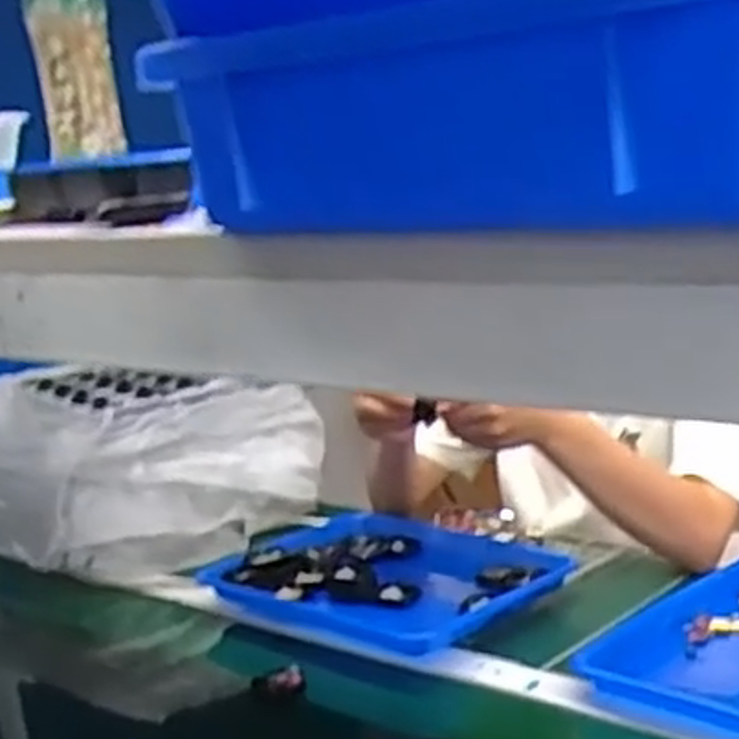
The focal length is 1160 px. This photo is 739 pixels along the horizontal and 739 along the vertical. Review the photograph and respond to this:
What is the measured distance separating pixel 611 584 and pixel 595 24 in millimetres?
864

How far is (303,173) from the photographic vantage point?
1.276ft

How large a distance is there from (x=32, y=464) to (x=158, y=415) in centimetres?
19.4

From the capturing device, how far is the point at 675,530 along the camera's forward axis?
1.076 m

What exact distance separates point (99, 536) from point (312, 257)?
2.926 ft

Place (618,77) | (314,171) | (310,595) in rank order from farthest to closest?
(310,595), (314,171), (618,77)

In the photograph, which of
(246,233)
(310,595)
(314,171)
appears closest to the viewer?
(314,171)

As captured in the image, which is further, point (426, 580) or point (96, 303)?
point (426, 580)

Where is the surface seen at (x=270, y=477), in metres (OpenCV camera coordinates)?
(-0.110, 0.123, 1.308)

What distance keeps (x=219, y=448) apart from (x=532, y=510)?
1.202ft

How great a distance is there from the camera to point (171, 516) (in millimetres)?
1287

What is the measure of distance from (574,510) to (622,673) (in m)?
0.424

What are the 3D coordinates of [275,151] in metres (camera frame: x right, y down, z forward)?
(-0.029, -0.069, 0.390)

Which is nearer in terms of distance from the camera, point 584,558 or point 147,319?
point 147,319

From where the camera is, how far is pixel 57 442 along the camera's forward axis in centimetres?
128.0

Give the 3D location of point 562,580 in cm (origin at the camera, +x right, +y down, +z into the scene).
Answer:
(18.1, 19.8, 106.5)

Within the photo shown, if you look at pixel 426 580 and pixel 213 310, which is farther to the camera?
pixel 426 580

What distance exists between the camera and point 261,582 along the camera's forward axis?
3.738 feet

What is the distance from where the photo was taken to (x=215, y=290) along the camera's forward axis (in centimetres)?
44.5

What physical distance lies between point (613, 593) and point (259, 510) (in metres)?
0.428

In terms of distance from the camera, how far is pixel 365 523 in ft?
4.207

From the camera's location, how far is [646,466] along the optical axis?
109.1cm

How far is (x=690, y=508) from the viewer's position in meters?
1.071
